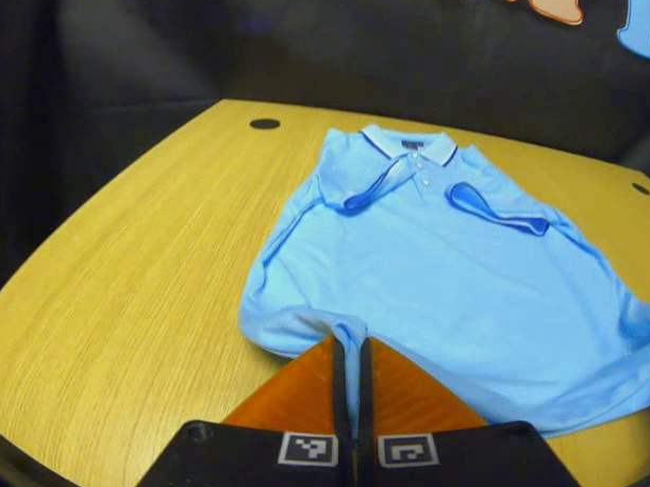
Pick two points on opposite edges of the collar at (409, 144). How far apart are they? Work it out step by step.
Actual size: about 14.9 cm
Opposite edges: (366, 139), (457, 150)
Apparent size = sqrt((457 - 366)^2 + (150 - 139)^2) = 92 px
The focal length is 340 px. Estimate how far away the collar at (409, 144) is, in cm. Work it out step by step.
Depth = focal length * actual size / apparent size = 340 * 14.9 / 92 = 55.1 cm
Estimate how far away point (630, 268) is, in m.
0.33
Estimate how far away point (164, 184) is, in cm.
35.1
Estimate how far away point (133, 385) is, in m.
0.15
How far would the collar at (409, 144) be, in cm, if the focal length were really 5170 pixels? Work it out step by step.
Depth = focal length * actual size / apparent size = 5170 * 14.9 / 92 = 837.3 cm
